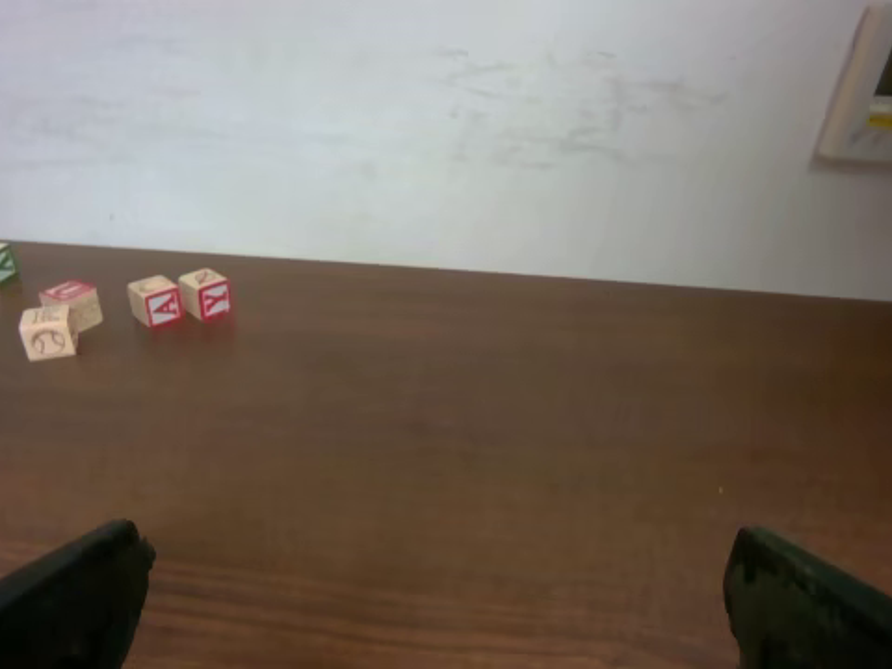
Gripper needs to go left or right to reach the pale pineapple-marked cube at (x=49, y=331)? Left
Would the pale pineapple-marked cube at (x=49, y=331) remain out ahead of the end effector after it moves 200 millimeters forward? Yep
